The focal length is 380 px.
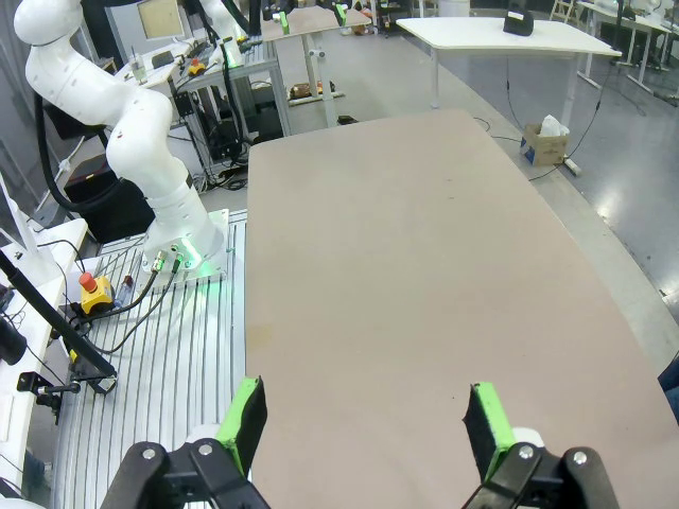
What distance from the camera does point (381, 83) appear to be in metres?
3.37

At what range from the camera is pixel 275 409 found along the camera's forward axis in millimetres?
488

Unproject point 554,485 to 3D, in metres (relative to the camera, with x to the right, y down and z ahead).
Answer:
(0.054, 0.055, 0.074)

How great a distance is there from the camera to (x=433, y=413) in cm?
45.8

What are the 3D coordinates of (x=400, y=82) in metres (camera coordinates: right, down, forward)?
(0.587, -1.789, 3.337)

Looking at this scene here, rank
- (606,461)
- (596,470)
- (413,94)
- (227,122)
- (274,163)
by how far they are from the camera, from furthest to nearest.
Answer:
1. (413,94)
2. (227,122)
3. (274,163)
4. (606,461)
5. (596,470)

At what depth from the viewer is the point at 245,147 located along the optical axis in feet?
8.04

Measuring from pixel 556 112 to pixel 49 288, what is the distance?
3527 mm

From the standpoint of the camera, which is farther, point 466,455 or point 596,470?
point 466,455

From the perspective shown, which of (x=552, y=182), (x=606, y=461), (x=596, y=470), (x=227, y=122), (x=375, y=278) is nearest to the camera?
(x=596, y=470)

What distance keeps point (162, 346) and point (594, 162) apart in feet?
9.29

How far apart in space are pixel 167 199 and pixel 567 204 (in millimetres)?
2142

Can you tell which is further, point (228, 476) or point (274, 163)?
point (274, 163)

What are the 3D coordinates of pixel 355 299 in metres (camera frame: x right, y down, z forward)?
(0.026, 0.051, 0.595)

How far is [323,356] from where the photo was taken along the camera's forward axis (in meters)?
0.53

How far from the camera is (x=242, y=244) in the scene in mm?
915

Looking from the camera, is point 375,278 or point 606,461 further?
point 375,278

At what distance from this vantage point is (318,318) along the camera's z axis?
1.904 ft

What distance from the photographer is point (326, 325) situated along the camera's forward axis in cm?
57.1

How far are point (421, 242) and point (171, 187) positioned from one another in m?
0.52

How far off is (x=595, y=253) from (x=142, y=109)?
6.771ft

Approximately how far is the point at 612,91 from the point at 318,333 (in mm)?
4443

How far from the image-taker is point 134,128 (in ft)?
1.91
